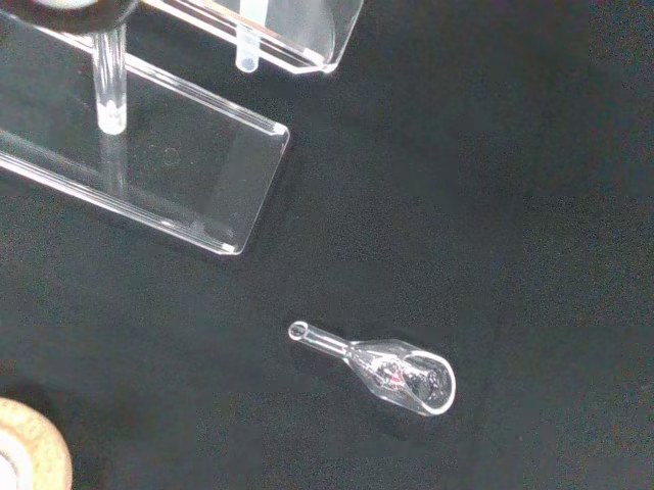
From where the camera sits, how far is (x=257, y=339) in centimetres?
36.8

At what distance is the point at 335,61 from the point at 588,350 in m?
0.32

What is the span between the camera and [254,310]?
37.3cm

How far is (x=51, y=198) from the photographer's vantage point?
1.177 ft

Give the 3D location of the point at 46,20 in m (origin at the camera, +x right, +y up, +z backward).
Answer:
(-0.105, 0.084, -0.233)

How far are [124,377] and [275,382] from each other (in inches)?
3.28

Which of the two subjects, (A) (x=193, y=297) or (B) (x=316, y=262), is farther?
(B) (x=316, y=262)

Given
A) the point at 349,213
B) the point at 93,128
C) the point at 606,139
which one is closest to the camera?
the point at 93,128

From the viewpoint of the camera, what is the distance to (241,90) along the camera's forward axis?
41.7cm

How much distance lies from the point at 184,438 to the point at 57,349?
8.2 cm

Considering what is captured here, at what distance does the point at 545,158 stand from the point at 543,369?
0.16m

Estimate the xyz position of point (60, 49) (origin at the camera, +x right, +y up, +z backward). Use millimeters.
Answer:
(-165, 121, -387)

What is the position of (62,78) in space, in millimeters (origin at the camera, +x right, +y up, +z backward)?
(-162, 102, -381)

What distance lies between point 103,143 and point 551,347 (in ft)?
1.04

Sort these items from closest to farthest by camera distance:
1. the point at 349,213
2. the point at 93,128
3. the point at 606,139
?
the point at 93,128 < the point at 349,213 < the point at 606,139

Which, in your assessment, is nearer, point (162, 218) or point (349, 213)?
point (162, 218)

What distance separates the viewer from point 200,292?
1.205 feet

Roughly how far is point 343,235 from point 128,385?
0.16 m

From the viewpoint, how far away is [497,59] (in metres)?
0.49

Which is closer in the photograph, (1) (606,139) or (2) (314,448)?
(2) (314,448)

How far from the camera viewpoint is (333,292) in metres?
0.39

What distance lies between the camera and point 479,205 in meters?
0.45

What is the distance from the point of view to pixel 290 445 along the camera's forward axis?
1.165 feet
